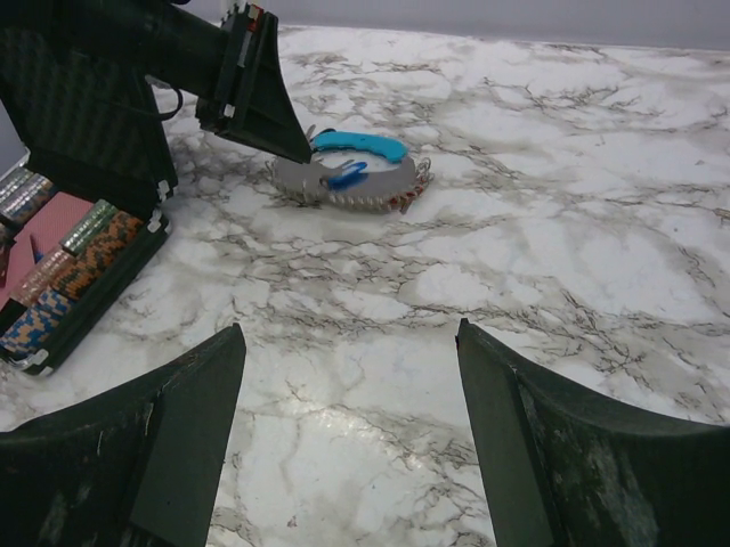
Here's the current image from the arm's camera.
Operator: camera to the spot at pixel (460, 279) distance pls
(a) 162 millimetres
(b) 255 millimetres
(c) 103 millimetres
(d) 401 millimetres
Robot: d
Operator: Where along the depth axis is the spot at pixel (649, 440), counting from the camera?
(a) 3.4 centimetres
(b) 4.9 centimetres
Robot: b
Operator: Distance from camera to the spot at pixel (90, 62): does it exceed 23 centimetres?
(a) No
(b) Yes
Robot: b
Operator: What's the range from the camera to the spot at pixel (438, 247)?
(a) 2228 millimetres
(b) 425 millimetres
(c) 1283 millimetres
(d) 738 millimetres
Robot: b
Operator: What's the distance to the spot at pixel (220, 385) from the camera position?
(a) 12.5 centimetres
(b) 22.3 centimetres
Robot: a
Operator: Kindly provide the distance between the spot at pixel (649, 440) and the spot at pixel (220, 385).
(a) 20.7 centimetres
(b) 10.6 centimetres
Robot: b
